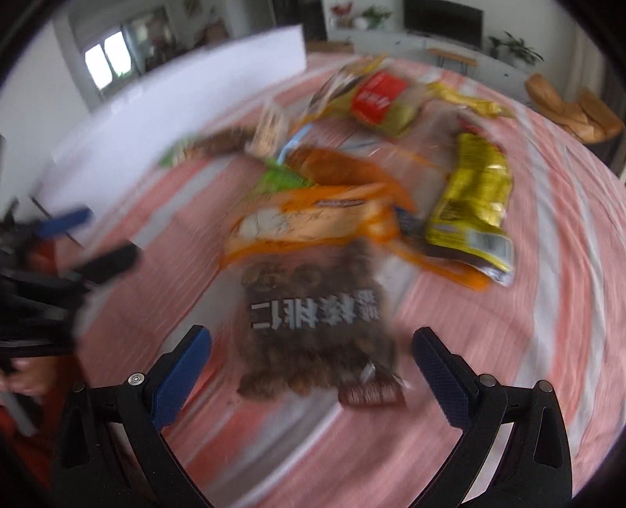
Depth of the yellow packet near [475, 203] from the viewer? 0.124 m.
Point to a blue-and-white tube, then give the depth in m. No blue-and-white tube visible.
